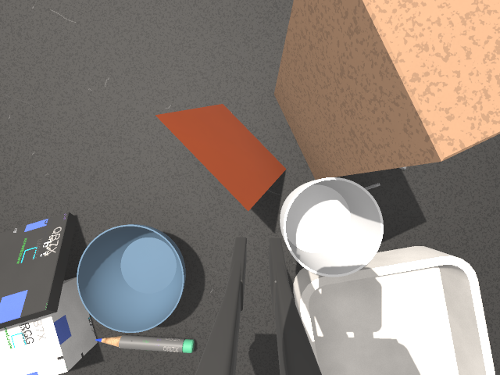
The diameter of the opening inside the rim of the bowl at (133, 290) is 3.4 in.
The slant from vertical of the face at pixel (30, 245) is 55 deg.
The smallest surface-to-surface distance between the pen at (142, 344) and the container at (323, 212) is 5.1 in.
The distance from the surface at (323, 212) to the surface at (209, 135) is 5.0 in.
